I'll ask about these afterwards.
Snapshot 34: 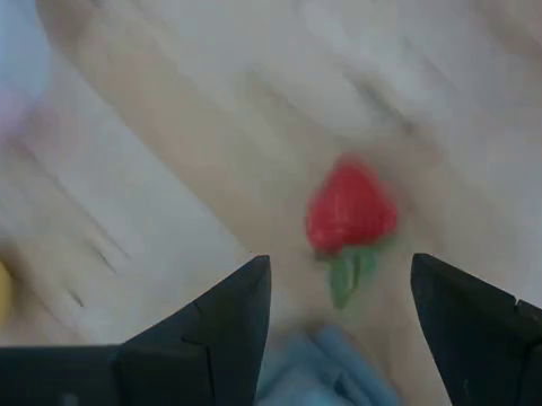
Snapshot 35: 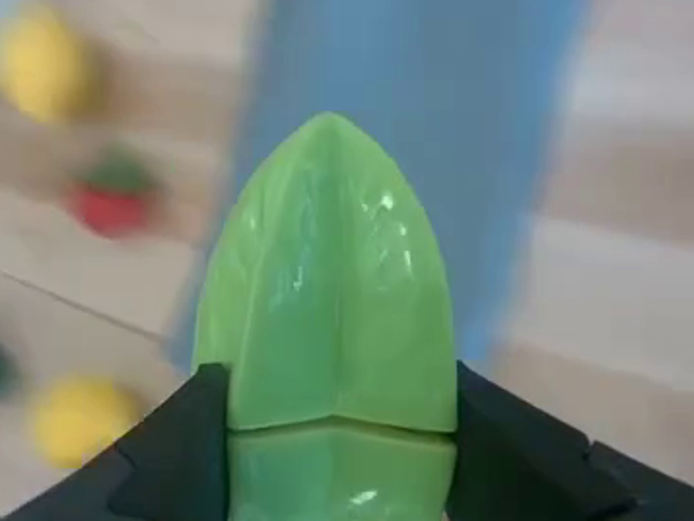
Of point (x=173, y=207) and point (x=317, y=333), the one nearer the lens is point (x=317, y=333).
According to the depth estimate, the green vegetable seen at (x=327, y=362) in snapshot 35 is 0.09 metres from the camera.
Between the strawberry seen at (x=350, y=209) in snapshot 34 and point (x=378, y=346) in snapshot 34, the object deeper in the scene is point (x=378, y=346) in snapshot 34.
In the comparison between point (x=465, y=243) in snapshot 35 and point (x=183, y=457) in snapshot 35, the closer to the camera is point (x=183, y=457) in snapshot 35.
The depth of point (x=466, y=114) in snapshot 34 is 0.13 metres.
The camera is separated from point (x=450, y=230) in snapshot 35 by 0.22 metres.
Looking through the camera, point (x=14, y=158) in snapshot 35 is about 0.33 metres away.
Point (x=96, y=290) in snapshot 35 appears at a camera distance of 0.30 metres.
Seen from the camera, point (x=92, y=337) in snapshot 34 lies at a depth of 0.19 metres.
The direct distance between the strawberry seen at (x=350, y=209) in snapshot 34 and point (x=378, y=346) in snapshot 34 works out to 0.07 metres.
